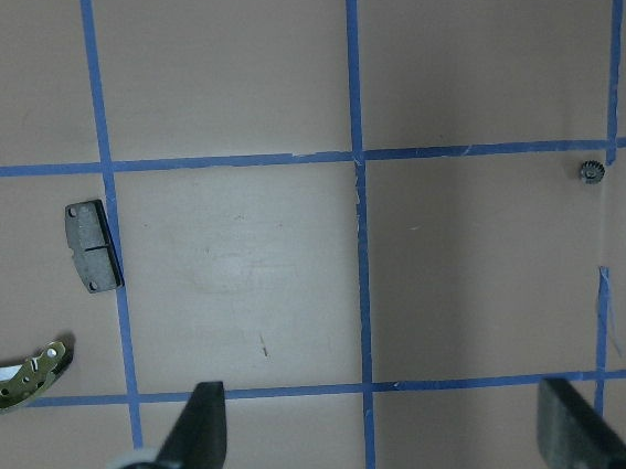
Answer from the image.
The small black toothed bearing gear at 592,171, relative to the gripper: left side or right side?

right

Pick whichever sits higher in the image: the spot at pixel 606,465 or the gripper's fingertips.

the gripper's fingertips

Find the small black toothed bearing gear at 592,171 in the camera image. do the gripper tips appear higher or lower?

lower

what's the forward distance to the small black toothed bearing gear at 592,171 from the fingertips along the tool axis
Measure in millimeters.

around 338 millimeters

